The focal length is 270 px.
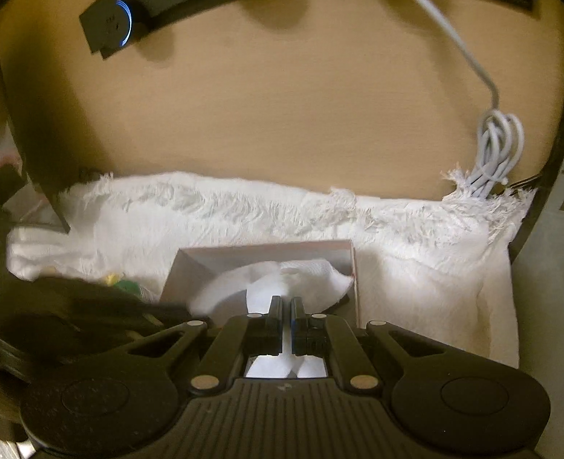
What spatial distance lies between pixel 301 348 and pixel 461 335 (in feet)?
0.681

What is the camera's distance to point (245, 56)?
0.766ft

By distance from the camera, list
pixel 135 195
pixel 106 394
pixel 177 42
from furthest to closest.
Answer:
pixel 135 195 > pixel 177 42 > pixel 106 394

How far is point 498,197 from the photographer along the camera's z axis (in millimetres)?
215

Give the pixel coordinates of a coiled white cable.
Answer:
(497, 157)

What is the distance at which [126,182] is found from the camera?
364 millimetres

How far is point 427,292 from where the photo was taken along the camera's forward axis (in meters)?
0.234

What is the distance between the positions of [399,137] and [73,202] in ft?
1.743

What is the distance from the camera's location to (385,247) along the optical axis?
0.280 meters

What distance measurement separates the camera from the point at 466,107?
0.197 metres

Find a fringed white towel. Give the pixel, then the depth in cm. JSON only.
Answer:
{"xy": [408, 241], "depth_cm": 27.0}

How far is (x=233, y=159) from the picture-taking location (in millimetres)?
332

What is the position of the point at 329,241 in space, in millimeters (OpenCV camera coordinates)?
(45, 11, 251)

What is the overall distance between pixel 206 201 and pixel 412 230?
24.9 cm

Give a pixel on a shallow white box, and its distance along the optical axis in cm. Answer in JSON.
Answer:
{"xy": [195, 264], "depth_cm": 30.0}

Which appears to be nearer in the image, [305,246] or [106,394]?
[106,394]

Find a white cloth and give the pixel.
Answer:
[281, 284]

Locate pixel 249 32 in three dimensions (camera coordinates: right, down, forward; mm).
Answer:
(-32, -195, 212)

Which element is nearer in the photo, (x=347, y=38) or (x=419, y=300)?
(x=347, y=38)

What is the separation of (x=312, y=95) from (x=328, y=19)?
0.083 m

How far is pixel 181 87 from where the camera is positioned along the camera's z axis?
0.276 metres

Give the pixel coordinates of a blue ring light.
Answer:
[111, 22]
